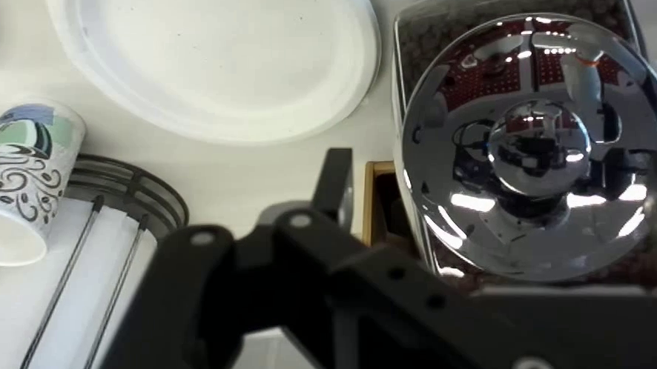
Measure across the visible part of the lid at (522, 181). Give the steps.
True span: about 12.8 cm
Endpoints: (489, 270), (583, 20)
Span in the image = sqrt((583 - 489)^2 + (270 - 20)^2) = 267 px
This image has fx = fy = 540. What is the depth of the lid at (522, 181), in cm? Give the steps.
Depth = focal length * true span / span in the image = 540 * 12.8 / 267 = 25.9 cm
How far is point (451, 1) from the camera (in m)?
0.300
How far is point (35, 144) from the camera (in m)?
0.420
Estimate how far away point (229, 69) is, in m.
0.426
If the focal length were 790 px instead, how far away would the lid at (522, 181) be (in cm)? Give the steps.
Depth = focal length * true span / span in the image = 790 * 12.8 / 267 = 37.9 cm
